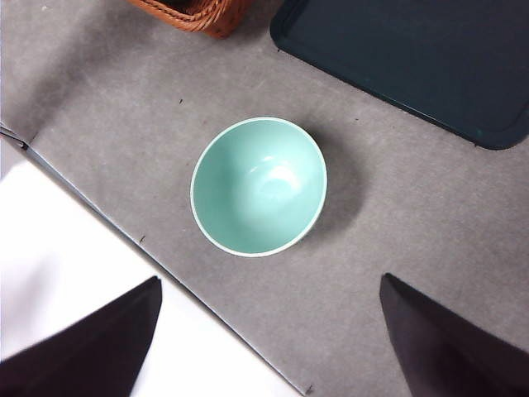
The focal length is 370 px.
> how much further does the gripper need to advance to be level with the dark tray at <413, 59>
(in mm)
approximately 266 millimeters
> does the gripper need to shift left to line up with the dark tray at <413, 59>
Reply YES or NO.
NO
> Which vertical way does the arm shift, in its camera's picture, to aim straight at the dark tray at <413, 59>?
up
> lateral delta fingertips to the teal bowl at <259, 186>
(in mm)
12 millimeters left
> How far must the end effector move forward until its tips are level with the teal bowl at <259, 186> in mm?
approximately 242 millimeters
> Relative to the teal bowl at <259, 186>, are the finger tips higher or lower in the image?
lower
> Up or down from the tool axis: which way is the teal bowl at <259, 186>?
down
